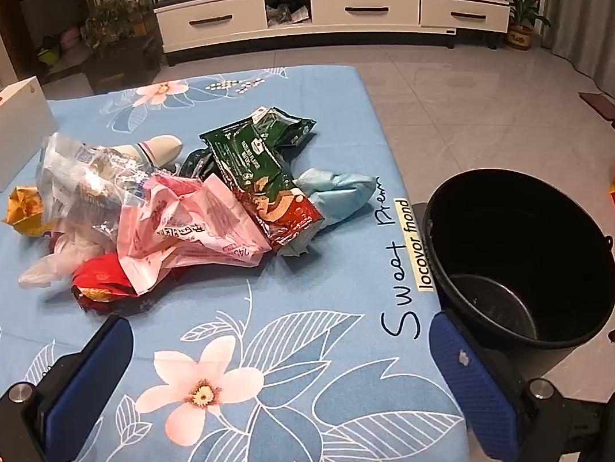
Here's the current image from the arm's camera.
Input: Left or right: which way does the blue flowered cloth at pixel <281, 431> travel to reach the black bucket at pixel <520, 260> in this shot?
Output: right
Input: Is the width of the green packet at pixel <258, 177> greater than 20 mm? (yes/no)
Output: Yes
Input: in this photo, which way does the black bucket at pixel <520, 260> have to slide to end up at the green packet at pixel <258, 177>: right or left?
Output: left
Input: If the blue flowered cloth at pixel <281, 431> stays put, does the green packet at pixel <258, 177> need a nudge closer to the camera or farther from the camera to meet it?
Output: closer
